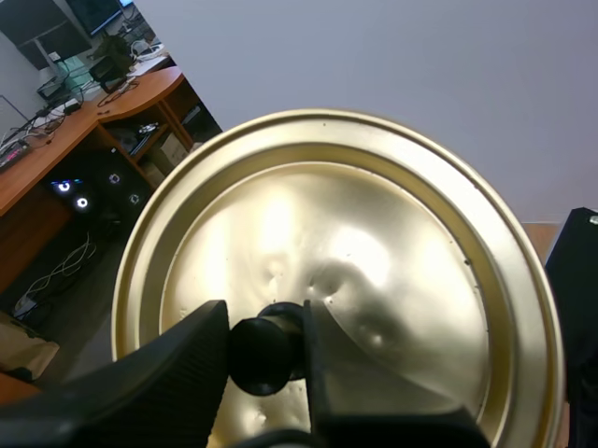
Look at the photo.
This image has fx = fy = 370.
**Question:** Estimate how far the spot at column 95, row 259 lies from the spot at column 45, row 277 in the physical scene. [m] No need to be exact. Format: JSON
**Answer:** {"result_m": 0.3}

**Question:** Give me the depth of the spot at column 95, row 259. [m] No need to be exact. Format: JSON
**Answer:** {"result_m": 2.3}

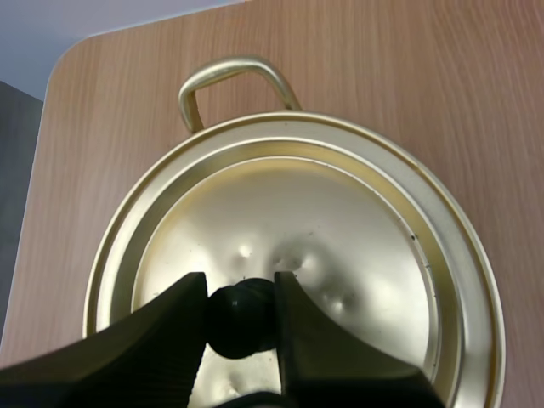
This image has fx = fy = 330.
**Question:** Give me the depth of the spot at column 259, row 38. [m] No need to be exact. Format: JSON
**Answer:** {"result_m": 0.2}

